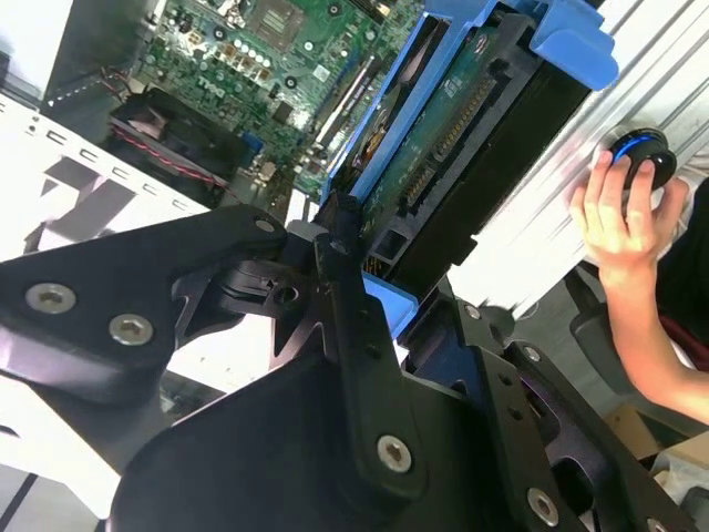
The camera's distance to the disk @ 454,133 comes out to 0.109 metres.
From the viewpoint, the surface at 659,466 is farther than the surface at 470,131 by approximately 1.709 metres.
From the viewpoint of this photo, the surface at 133,428 is 0.065 metres away.
Compared with the surface at 326,370, the surface at 548,152 is farther from the lens by 0.401 metres.
In this image, the depth of the surface at 101,54 is roughly 0.336 metres.
The z-distance from the camera to the surface at 595,100 is 0.451 metres.
The distance separating the surface at 659,466 and the disk @ 454,133 is roughly 2.296 metres.
The straight-line distance between the surface at 326,370 and the surface at 470,131 is 0.067 metres.
